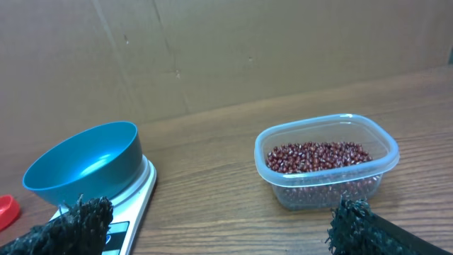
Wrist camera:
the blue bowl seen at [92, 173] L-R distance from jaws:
left by 0.17 m
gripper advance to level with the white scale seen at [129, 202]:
0.19 m
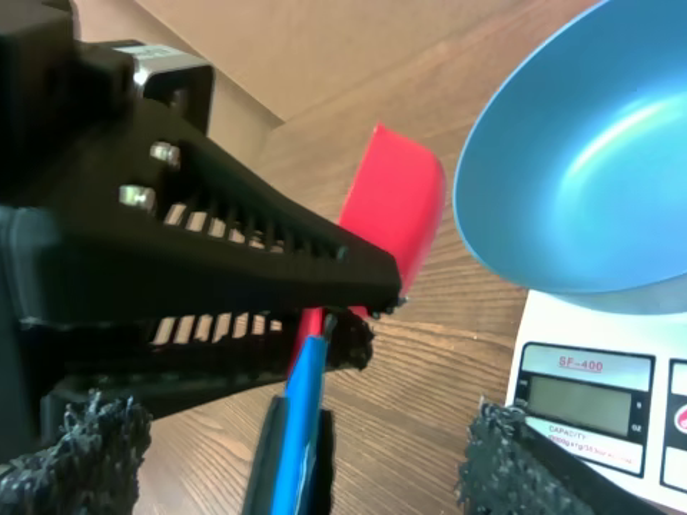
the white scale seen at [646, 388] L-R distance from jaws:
right by 0.16 m
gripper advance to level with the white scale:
0.10 m
